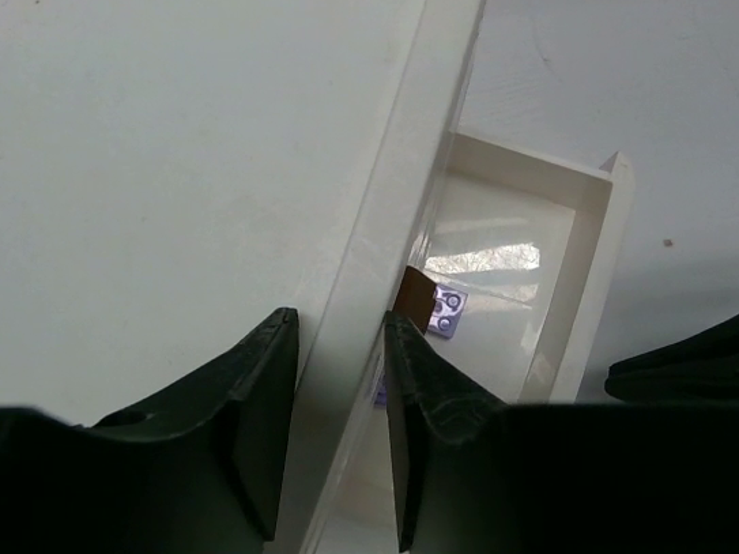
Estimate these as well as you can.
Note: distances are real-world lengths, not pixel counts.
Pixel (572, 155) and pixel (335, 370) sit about 31.8 cm from each other.
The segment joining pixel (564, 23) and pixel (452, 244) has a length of 19.3 cm.
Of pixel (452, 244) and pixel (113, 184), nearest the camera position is pixel (113, 184).
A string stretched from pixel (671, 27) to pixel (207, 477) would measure 46.3 cm.
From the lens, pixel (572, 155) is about 39.0 cm away.
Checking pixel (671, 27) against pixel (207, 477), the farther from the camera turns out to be pixel (671, 27).
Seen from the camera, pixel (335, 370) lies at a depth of 13.8 cm.
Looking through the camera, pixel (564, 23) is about 40.2 cm away.
